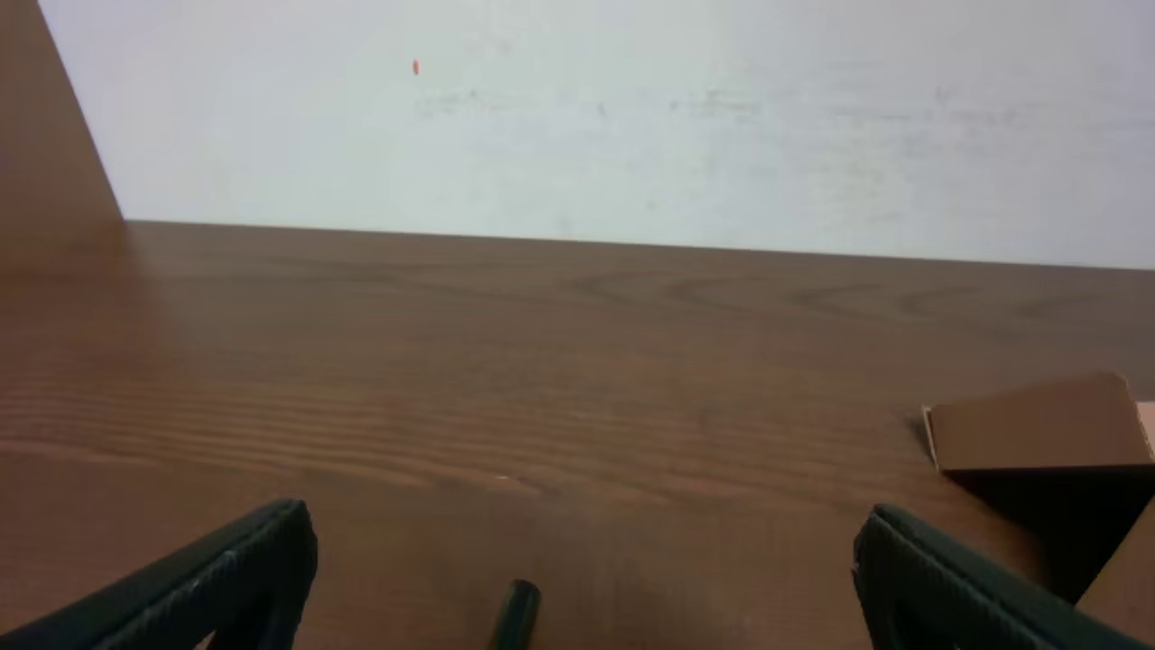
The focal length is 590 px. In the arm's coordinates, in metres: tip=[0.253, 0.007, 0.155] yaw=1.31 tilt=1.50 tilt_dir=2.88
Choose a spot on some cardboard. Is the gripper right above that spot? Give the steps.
Cardboard: pixel (1069, 427)
Spot straight below the gripper: below the picture
Offset right in the picture ≈ 0.216 m
Offset up in the picture ≈ 0.133 m
Picture right, in the arm's axes = (cos(yaw), sin(yaw)) = (cos(1.31), sin(1.31)) = (0.258, 0.966)
Picture up, in the arm's axes = (-sin(yaw), cos(yaw)) = (-0.966, 0.258)
Move = offset right × picture right + offset up × picture up = 0.216 × (0.258, 0.966) + 0.133 × (-0.966, 0.258) = (-0.073, 0.243) m
Target = tip + move = (0.253, 0.007) + (-0.073, 0.243) = (0.180, 0.250) m
Distance to move = √((-0.073)² + 0.243²) = 0.254 m
Lined up (within 0.02 m)? 0.254 ≥ 0.02, so no
